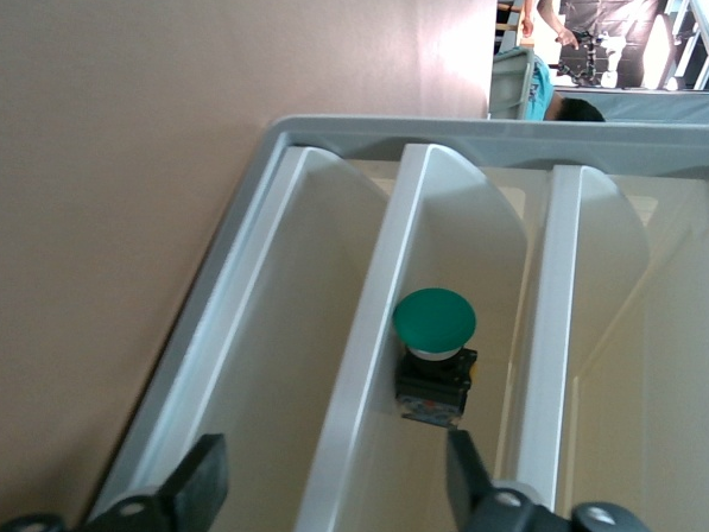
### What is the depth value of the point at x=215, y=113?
approx. 0.210 meters

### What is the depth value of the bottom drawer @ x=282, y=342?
approx. 0.249 meters

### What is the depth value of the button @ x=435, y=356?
approx. 0.213 meters

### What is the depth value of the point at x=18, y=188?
approx. 0.134 meters

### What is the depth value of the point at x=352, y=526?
approx. 0.174 meters

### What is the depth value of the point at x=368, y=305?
approx. 0.186 meters

